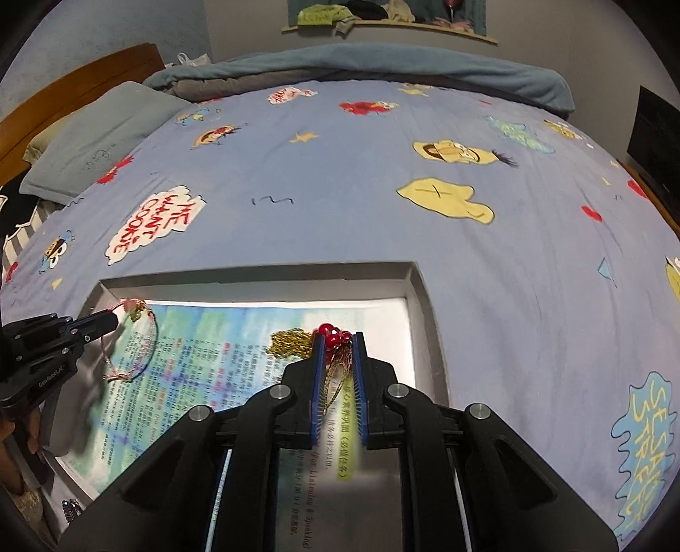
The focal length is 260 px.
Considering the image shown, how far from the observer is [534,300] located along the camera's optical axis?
15.5 cm

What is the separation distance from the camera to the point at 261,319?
173 mm

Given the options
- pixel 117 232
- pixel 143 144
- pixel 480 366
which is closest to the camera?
pixel 480 366

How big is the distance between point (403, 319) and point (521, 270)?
0.370 feet

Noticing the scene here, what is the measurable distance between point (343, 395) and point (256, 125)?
0.544 m

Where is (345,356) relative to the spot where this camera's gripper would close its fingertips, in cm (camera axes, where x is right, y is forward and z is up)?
(0.4, 1.2, -0.7)

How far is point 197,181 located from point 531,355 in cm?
44.0

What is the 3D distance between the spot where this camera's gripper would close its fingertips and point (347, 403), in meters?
0.033

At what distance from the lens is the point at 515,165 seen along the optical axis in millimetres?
290

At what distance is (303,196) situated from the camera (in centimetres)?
26.8

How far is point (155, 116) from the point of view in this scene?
651 millimetres

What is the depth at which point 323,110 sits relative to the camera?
49.0 centimetres

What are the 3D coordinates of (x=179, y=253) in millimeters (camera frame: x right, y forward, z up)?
(-162, 236, 26)

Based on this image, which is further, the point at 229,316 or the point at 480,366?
the point at 229,316

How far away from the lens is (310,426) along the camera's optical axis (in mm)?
61

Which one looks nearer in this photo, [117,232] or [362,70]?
[117,232]

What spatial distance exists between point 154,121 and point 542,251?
1.095m

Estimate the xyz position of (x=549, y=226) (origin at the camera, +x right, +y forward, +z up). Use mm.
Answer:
(224, 204, 54)

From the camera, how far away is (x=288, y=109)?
52.0 centimetres

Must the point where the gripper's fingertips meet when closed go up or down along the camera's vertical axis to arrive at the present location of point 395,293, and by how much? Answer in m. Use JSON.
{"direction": "up", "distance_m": 0.027}

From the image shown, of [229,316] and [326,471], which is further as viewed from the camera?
[229,316]

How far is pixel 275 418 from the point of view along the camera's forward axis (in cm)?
6.4

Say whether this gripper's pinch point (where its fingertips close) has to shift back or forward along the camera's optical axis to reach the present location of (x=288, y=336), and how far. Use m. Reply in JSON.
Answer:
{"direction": "forward", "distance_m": 0.033}

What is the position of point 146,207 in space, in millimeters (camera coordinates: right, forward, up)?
(-289, 309, 107)

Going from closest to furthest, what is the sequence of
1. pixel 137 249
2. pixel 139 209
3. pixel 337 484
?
pixel 337 484 < pixel 137 249 < pixel 139 209

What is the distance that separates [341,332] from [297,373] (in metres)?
0.072
